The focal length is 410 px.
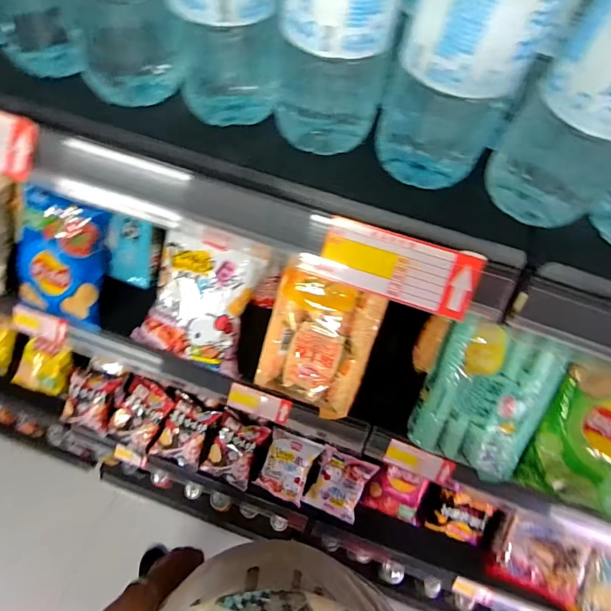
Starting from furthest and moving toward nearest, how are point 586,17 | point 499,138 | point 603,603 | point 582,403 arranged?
1. point 603,603
2. point 582,403
3. point 499,138
4. point 586,17

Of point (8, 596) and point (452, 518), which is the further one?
point (8, 596)

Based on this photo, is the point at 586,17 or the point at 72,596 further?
the point at 72,596

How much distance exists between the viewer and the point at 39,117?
27.1 cm

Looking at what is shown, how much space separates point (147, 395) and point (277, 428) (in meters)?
0.347

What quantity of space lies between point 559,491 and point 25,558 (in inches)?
67.56

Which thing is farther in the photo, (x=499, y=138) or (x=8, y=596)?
(x=8, y=596)

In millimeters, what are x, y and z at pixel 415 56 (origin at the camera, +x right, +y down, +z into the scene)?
(55, -125, 212)

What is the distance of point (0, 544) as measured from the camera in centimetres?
140.3

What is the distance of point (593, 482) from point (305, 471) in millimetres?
648

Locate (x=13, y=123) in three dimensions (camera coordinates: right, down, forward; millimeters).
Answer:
(-191, -118, 268)

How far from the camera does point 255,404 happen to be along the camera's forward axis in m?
0.599

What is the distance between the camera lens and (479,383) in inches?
20.00

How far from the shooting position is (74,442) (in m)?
1.207

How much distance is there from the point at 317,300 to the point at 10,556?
1.634 m

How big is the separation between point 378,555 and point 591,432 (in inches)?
34.70

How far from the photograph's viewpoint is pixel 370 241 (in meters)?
0.251

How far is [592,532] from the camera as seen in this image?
940 millimetres

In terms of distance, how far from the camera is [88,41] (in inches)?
10.06

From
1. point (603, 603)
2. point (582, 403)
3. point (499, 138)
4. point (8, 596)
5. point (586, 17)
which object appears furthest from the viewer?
point (8, 596)

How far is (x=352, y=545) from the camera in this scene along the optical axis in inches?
46.21

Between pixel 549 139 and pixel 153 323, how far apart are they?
0.503 m

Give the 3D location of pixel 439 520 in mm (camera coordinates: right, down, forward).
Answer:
(328, 528, 1004)
